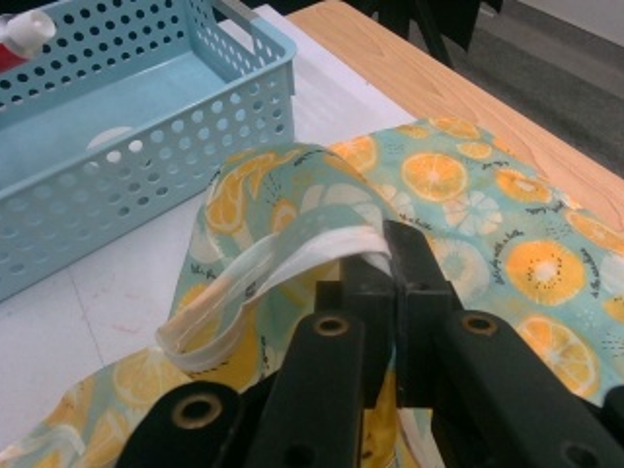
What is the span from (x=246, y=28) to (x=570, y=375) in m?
0.337

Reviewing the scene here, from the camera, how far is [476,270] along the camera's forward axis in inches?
10.95

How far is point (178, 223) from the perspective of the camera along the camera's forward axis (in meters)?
0.328

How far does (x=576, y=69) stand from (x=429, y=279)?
1.642 meters

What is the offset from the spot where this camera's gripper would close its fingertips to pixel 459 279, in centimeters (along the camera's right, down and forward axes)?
(8.1, 2.4, 16.2)

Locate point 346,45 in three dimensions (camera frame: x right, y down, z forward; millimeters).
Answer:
(39, -214, 479)

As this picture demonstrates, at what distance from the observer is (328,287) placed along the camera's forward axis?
0.089 m

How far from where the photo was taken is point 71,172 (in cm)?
26.2

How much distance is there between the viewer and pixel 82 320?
0.948 feet

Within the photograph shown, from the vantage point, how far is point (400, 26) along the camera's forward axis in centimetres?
136.1

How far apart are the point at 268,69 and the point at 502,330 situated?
266mm

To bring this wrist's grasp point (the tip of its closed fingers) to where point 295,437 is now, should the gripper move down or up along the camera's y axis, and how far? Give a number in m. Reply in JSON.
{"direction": "down", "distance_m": 0.017}

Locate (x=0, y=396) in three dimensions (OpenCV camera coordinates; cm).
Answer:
(-18.5, 9.7, 26.5)

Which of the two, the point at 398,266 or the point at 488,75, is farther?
the point at 488,75

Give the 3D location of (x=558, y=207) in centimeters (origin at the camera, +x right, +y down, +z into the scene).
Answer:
(18.4, -2.0, 30.3)

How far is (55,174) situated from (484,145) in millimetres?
312

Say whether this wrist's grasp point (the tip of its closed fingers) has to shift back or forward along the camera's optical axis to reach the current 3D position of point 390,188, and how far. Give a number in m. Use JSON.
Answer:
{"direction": "forward", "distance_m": 0.207}

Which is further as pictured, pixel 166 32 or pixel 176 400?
pixel 166 32

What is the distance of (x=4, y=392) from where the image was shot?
0.266 m

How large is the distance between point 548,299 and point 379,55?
32.4cm

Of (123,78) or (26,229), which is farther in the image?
(123,78)

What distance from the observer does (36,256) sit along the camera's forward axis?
0.955 ft

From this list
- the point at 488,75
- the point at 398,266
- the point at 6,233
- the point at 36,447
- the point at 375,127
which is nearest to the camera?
the point at 398,266

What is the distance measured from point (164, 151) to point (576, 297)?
0.944ft

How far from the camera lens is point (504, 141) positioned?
37.3cm

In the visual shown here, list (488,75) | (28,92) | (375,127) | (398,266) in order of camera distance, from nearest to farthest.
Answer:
1. (398,266)
2. (375,127)
3. (28,92)
4. (488,75)

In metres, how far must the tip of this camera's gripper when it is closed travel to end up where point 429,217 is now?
0.206
